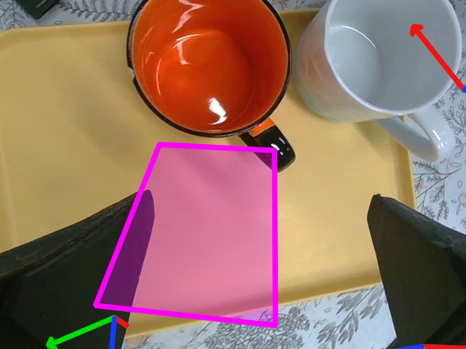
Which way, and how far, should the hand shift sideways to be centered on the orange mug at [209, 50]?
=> Approximately 4 centimetres to the left.
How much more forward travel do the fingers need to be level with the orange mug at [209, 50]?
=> 16 centimetres in the pointing direction.
